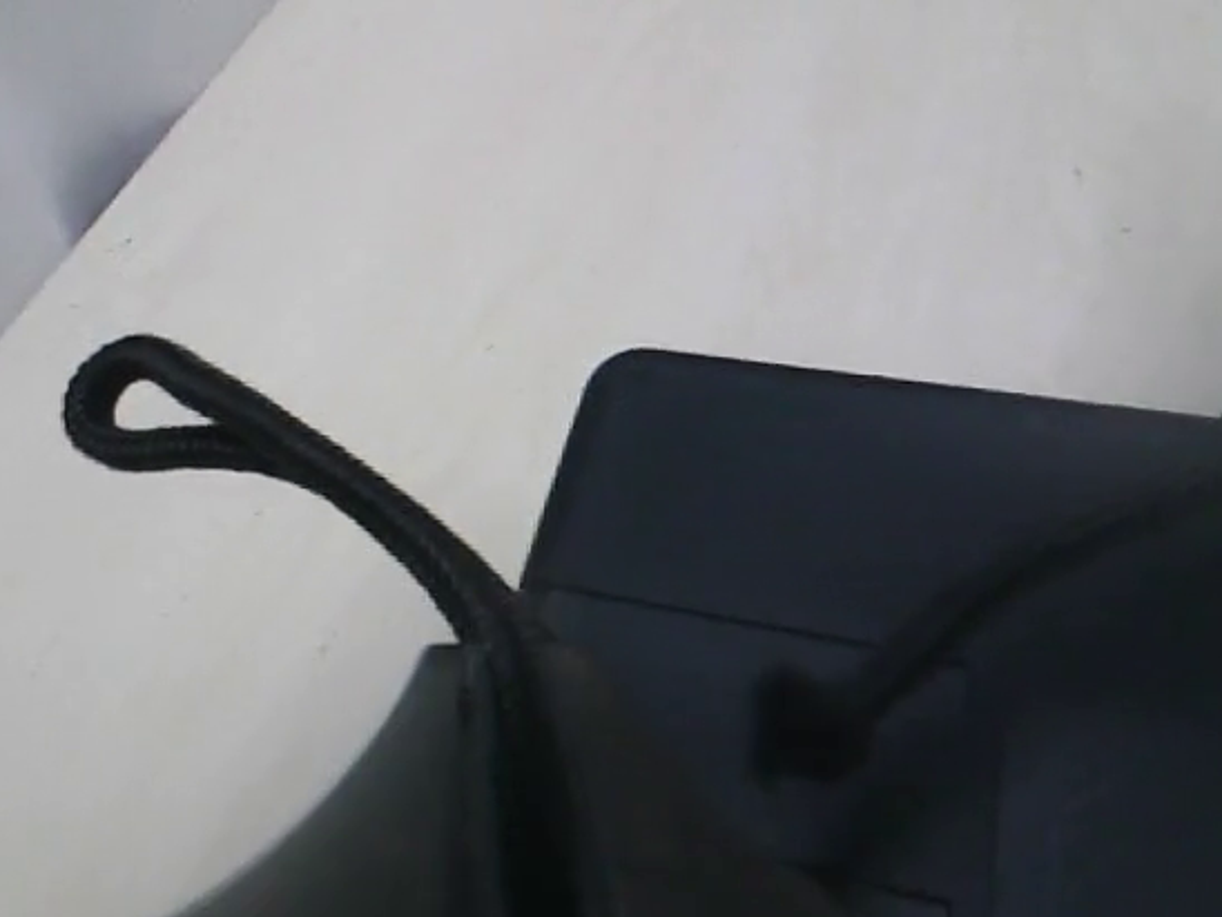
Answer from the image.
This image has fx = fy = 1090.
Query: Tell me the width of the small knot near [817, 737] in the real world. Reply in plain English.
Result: The physical width of the small knot near [817, 737] comes out to 0.7 in.
